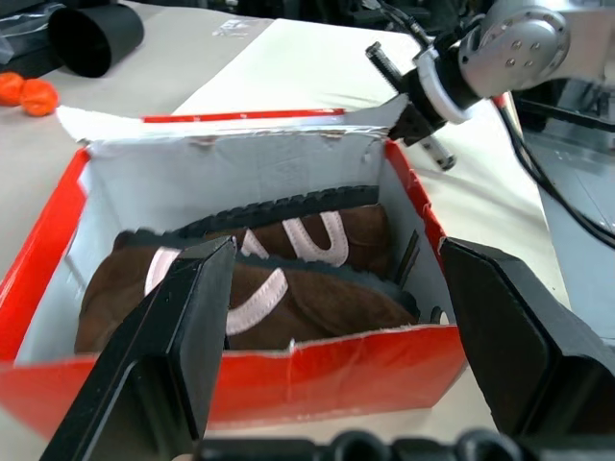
depth order the surface at [83, 179] vs the surface at [63, 93] - farther ... the surface at [63, 93]
the surface at [420, 430] depth beyond the surface at [212, 263] ... 11.1 cm
dist the surface at [212, 263] to the surface at [356, 298] ... 11.6 cm
the surface at [195, 428] distance to camera ... 6.7 cm
the surface at [195, 428] / the surface at [83, 179] distance ... 19.2 cm
true distance the surface at [420, 430] to the surface at [86, 179] ... 22.9 cm
